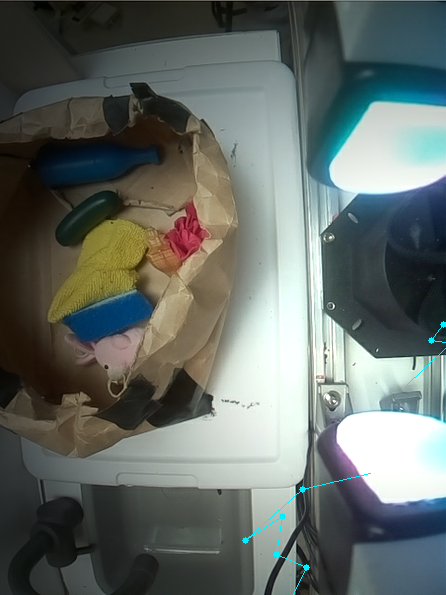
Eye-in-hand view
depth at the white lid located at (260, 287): 29.1 cm.
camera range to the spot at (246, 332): 29.3 cm.
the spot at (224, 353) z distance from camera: 29.5 cm.
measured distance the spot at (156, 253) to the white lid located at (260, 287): 10.0 cm.
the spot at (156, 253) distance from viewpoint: 27.5 cm.
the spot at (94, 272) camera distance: 26.9 cm.
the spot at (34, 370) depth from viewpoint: 29.5 cm.
